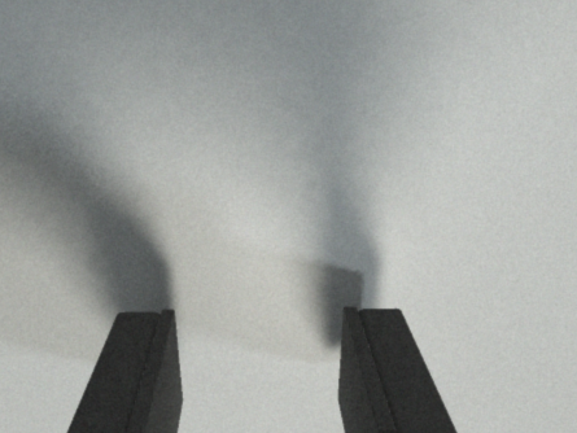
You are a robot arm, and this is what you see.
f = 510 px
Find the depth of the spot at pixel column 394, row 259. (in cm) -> Depth: 9.4 cm.
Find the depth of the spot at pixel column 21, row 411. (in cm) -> Depth: 10.2 cm.
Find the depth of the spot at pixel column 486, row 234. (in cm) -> Depth: 9.3 cm.
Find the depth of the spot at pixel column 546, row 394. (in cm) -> Depth: 11.0 cm.
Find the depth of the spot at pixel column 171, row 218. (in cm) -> Depth: 8.7 cm.
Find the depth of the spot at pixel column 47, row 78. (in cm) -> Depth: 7.6 cm.
